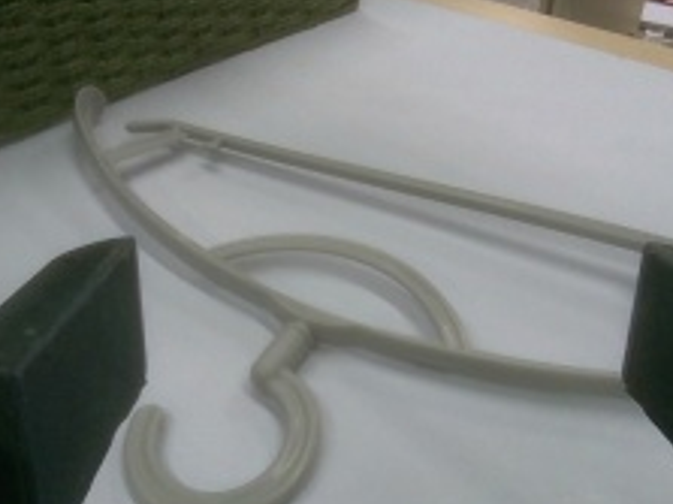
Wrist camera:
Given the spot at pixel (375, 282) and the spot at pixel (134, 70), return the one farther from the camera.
spot at pixel (134, 70)
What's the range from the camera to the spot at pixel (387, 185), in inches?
13.1
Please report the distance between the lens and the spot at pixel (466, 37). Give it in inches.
19.2
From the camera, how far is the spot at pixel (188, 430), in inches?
9.0
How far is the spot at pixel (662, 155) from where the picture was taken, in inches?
14.1
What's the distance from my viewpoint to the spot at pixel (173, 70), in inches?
17.2
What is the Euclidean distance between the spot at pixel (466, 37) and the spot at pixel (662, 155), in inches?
7.4
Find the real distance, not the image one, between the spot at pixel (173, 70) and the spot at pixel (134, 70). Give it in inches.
1.2
